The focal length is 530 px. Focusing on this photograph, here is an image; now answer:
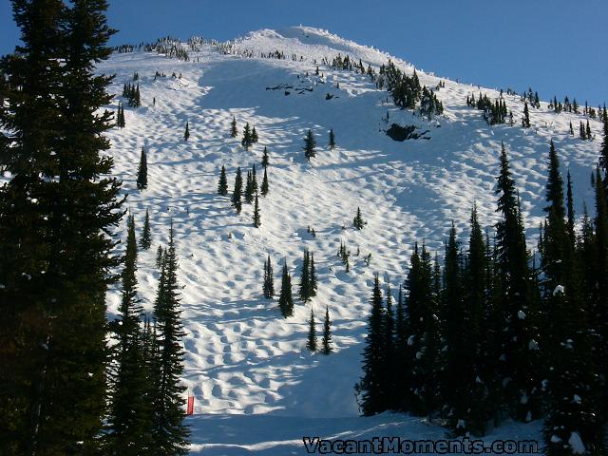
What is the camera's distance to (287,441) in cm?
3844

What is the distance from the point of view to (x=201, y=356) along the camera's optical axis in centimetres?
7556

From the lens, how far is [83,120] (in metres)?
16.2

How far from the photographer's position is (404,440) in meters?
34.1

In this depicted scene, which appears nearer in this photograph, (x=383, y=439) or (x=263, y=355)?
(x=383, y=439)

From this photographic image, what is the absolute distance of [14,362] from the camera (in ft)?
46.4

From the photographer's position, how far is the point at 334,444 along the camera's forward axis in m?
35.0

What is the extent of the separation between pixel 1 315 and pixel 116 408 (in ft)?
43.7

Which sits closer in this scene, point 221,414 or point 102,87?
point 102,87

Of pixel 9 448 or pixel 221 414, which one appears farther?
pixel 221 414

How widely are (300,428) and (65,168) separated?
3493 cm

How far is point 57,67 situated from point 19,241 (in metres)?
5.52

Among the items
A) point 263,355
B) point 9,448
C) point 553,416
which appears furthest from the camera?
point 263,355

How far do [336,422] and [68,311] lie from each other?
36.1 meters

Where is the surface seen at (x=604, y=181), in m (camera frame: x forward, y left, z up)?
(62.44, -35.41, 5.43)

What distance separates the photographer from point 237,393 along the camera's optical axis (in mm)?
67812

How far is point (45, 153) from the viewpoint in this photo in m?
15.6

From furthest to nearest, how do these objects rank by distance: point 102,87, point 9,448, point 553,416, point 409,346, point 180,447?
point 409,346 → point 180,447 → point 553,416 → point 102,87 → point 9,448

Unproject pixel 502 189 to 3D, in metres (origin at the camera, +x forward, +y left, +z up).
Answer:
(42.50, -15.88, 3.08)

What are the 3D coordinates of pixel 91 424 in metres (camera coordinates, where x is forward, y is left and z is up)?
(14.88, 5.96, -5.51)

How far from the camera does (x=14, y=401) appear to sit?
14.2 metres

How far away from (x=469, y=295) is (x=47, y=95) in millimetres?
29070

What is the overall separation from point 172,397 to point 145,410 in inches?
151
